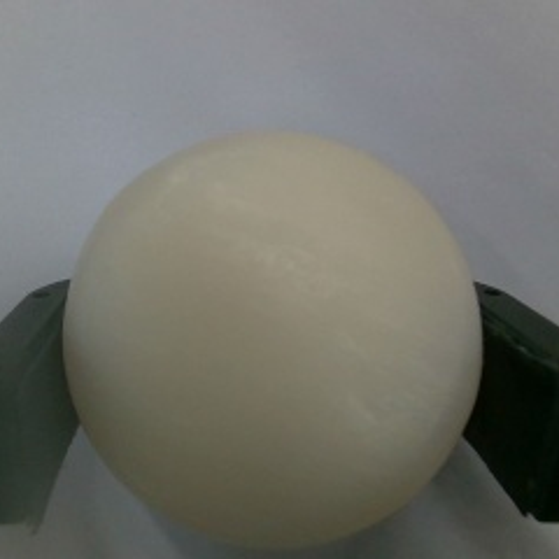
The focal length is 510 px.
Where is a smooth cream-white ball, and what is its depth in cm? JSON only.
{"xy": [273, 320], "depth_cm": 6.6}
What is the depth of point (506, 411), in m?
0.075
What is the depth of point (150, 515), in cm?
10.6
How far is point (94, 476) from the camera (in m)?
0.109
